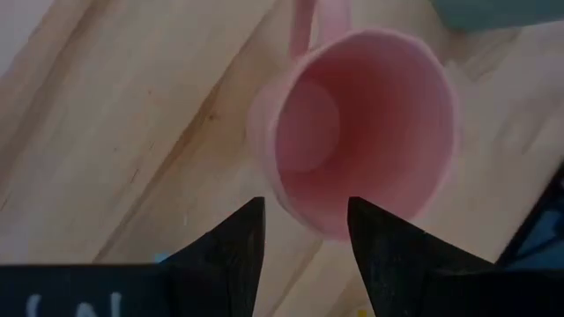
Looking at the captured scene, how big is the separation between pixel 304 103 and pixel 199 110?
7.2 centimetres

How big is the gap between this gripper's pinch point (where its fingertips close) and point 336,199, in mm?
58

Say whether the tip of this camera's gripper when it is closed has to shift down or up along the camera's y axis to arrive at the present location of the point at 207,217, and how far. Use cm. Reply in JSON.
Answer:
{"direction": "down", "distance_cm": 2.2}

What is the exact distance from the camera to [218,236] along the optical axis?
0.071 meters

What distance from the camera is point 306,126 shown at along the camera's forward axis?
0.205 metres

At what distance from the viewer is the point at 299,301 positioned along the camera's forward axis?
0.836ft

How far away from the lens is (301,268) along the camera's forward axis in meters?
0.247

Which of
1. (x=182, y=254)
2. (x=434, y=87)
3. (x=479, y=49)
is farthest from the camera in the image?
(x=479, y=49)

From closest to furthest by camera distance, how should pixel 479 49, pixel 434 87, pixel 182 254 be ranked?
pixel 182 254
pixel 434 87
pixel 479 49

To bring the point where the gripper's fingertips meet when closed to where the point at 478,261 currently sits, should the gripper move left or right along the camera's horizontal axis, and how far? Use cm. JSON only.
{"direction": "right", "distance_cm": 3.2}

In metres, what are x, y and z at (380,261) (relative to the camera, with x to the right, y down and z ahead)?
(0.026, 0.028, 0.078)

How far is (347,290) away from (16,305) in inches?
10.72

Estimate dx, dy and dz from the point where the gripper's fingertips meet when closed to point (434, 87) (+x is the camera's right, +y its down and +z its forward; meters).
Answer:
(0.057, -0.052, 0.017)

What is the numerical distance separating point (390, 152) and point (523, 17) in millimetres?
129

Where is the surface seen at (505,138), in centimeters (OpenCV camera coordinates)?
(22.3, -2.3, 28.4)

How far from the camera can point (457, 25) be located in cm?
22.3

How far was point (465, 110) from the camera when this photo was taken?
0.262 metres

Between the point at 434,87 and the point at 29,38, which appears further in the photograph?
the point at 29,38

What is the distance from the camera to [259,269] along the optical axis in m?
0.093

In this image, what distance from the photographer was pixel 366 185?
16.4 centimetres

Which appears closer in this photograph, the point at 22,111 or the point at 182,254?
the point at 182,254

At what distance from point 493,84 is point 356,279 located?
0.734 ft

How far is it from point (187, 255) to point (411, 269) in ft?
0.164

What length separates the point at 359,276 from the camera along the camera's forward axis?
27.1 cm

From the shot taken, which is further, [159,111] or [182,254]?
[159,111]

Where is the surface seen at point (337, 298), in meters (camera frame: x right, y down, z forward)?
(0.051, 0.129, 0.268)

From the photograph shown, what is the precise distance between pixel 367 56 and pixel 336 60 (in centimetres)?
2.3
